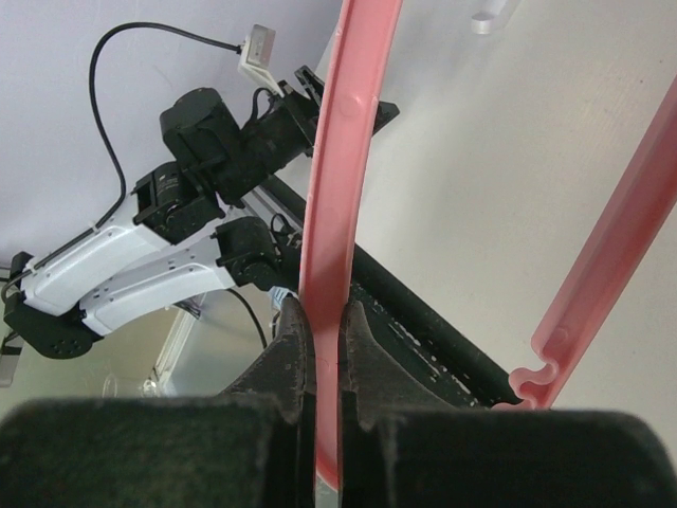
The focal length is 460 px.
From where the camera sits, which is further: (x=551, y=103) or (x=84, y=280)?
(x=84, y=280)

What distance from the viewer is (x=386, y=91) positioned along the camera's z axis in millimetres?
647

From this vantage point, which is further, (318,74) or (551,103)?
(318,74)

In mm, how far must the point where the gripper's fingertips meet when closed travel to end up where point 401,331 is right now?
409

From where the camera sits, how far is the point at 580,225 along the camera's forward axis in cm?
41.6

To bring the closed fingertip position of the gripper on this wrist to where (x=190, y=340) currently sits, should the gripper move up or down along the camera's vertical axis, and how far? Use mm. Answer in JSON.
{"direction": "down", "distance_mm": 167}

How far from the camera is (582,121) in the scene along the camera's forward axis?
43.2cm

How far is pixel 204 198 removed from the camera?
495mm

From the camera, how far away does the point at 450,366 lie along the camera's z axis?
1.605 feet

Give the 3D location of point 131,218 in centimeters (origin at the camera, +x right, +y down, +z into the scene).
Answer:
(-22.7, -3.9, 49.7)

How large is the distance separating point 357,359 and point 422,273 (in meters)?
0.46

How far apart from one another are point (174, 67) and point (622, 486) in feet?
2.83

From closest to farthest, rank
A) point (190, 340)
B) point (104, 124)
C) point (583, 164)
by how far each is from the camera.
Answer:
point (583, 164) < point (104, 124) < point (190, 340)

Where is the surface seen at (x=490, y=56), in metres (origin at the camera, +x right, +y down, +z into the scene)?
(0.175, -0.227, 0.524)

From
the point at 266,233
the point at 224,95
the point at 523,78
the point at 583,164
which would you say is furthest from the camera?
the point at 224,95

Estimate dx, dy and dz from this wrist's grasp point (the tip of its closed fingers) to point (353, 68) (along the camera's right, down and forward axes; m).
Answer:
(0.007, -0.064, -0.034)

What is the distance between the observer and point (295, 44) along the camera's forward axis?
2.805 feet

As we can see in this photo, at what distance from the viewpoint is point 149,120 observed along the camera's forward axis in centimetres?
79.1

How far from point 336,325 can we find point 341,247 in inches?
0.90

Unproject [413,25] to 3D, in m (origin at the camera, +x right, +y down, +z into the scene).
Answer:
(0.103, -0.316, 0.630)

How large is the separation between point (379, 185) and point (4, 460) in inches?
23.91

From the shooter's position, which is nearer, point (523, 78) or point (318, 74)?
point (523, 78)

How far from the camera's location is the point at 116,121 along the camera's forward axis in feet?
2.51

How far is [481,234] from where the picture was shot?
49.1cm

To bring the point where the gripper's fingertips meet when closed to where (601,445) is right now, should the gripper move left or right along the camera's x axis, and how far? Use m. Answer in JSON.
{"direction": "right", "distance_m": 0.021}

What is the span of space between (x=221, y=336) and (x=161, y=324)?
225 millimetres
